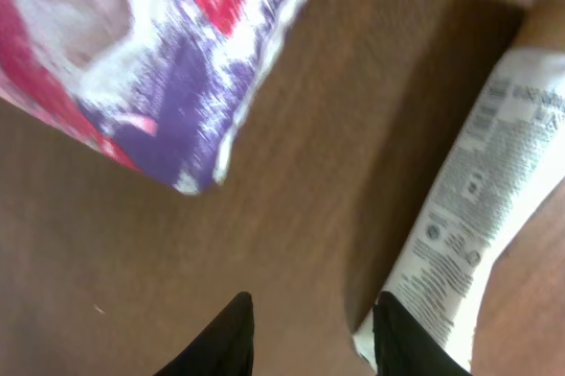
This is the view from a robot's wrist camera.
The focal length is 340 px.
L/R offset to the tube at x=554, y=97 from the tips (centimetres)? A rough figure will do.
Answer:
Right 9 centimetres.
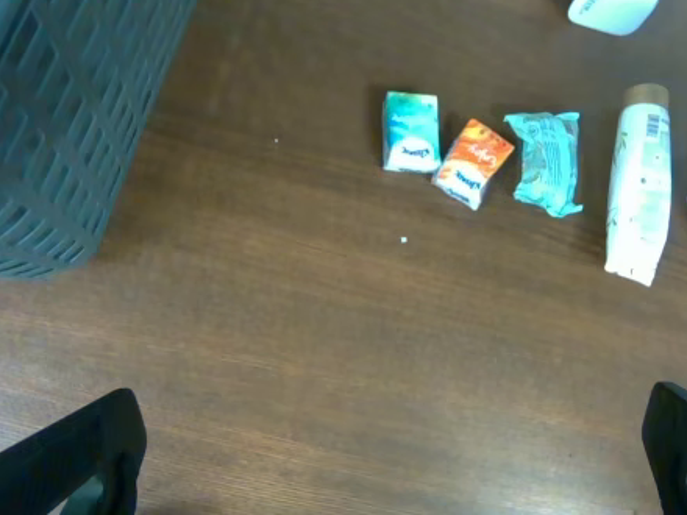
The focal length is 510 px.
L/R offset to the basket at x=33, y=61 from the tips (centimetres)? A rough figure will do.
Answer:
Left 17 centimetres.
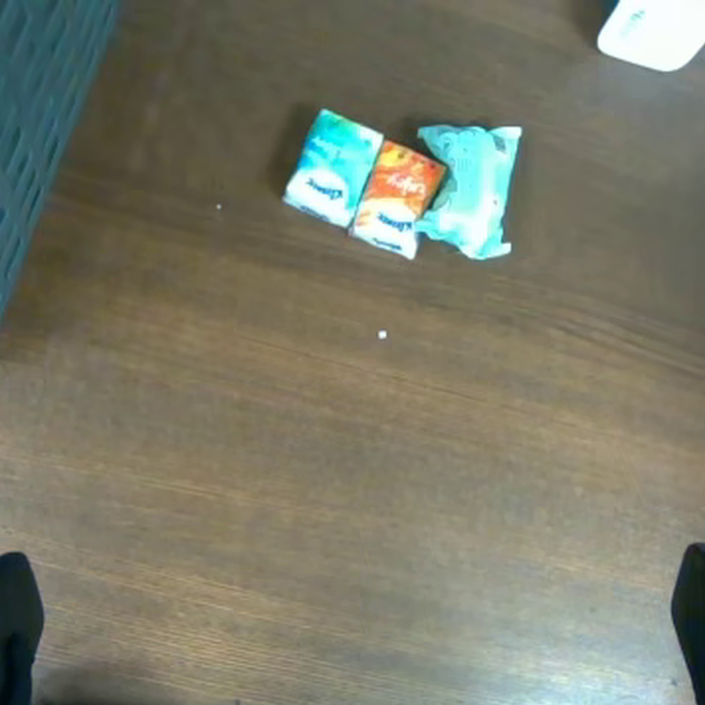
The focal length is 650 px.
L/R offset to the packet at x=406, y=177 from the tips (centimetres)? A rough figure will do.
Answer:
Right 3 centimetres.
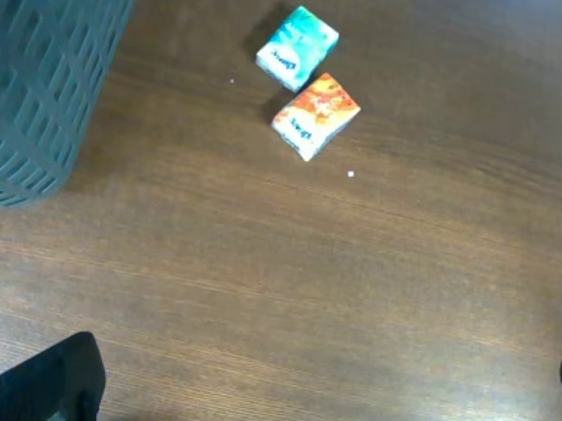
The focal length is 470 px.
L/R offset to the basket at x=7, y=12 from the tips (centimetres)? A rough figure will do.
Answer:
Left 17 centimetres.
